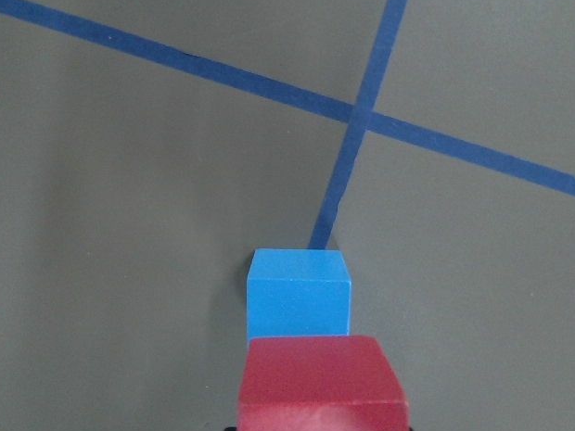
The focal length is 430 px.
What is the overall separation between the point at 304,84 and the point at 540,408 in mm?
237

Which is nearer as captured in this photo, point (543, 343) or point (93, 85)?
point (93, 85)

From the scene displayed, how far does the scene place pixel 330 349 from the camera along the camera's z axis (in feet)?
0.53

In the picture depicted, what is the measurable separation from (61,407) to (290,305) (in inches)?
7.08

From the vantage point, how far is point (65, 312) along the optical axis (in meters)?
0.25

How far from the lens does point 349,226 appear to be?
0.24m

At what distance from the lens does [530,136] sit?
0.23m

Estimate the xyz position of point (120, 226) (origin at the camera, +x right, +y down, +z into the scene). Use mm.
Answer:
(-94, 6, 241)

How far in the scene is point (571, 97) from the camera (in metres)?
0.22

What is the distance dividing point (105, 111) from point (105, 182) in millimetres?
38

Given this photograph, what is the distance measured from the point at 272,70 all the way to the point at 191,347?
16.4 cm

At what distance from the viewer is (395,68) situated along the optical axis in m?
0.22

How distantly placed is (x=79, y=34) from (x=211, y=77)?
0.07 metres

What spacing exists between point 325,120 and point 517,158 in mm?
105

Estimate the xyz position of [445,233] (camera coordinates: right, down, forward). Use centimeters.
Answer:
(8.8, 1.0, 23.9)

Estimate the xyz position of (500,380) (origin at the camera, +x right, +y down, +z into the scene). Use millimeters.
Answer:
(127, 99, 256)

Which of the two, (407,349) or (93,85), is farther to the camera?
(407,349)

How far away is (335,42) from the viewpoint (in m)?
0.22

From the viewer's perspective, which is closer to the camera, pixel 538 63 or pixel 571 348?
pixel 538 63

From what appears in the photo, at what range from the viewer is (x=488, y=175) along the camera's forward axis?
0.23 metres

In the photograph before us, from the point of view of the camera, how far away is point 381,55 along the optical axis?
0.22 meters
